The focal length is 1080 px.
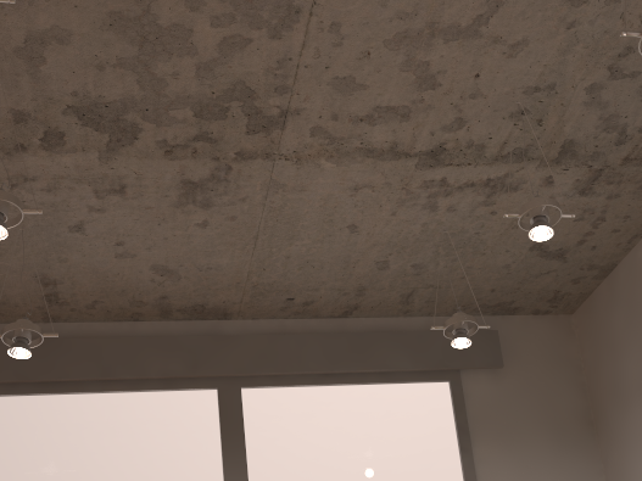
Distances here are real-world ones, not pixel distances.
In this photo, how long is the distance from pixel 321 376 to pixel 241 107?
5.31 feet

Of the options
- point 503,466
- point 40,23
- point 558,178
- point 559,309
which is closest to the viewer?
point 40,23

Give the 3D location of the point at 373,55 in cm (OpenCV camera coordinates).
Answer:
(15, -52, 315)

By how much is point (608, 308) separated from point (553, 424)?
57cm

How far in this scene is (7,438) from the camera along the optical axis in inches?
167

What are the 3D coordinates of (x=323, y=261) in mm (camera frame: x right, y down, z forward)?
(11, 83, 4249)

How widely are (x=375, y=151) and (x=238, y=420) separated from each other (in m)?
1.43

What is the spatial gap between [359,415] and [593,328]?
3.72ft

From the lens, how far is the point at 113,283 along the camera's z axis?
425cm

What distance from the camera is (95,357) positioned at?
174 inches

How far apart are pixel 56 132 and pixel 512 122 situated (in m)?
1.41

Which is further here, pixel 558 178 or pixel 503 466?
pixel 503 466

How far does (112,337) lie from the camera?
4471mm

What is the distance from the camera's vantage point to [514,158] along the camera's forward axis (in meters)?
3.71

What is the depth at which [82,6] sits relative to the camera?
2.87 metres

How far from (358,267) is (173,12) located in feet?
5.41

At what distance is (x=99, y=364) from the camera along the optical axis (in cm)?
441

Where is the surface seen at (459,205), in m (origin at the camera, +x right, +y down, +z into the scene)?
(0.51, -0.13, 3.96)

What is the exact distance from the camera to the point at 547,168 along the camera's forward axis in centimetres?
378

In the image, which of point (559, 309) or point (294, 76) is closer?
point (294, 76)

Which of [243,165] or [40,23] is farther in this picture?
[243,165]

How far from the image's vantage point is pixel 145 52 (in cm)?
305

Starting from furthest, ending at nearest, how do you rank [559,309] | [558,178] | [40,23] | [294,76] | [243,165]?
1. [559,309]
2. [558,178]
3. [243,165]
4. [294,76]
5. [40,23]
